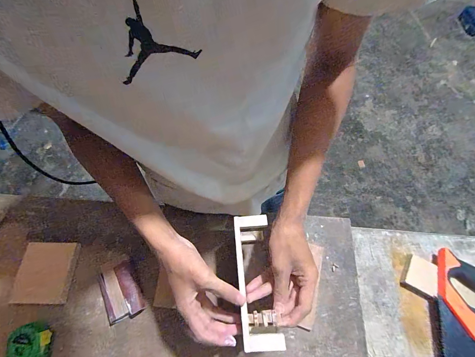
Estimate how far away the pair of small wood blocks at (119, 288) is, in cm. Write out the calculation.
Edge pixels: (114, 262), (132, 317)
Actual size: about 11.3 cm
Apparent size = sqrt((132 - 114)^2 + (317 - 262)^2) = 58 px
Focal length: about 240 px
Depth = focal length * actual size / apparent size = 240 * 11.3 / 58 = 46.8 cm
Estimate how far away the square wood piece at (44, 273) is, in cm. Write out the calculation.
Edge pixels: (9, 303), (79, 244)
Actual size: about 18.7 cm
Apparent size = sqrt((79 - 9)^2 + (303 - 244)^2) = 92 px
Depth = focal length * actual size / apparent size = 240 * 18.7 / 92 = 48.8 cm
